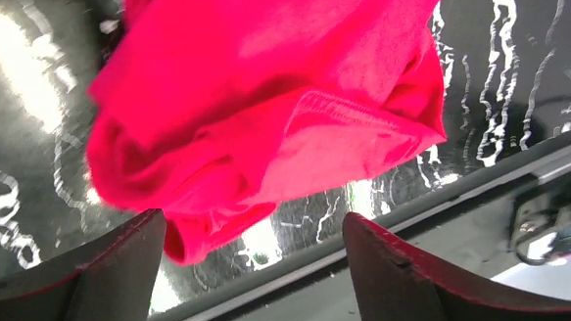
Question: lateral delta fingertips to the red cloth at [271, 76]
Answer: right by 8 millimetres

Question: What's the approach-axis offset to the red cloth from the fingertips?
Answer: 73 millimetres

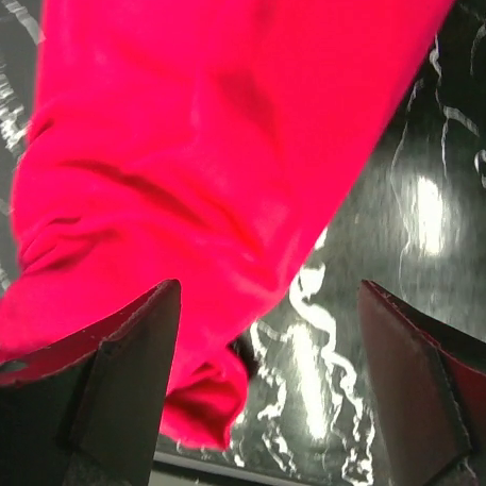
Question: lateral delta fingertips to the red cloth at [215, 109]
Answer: left by 25 millimetres

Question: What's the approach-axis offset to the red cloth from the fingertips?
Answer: 93 millimetres

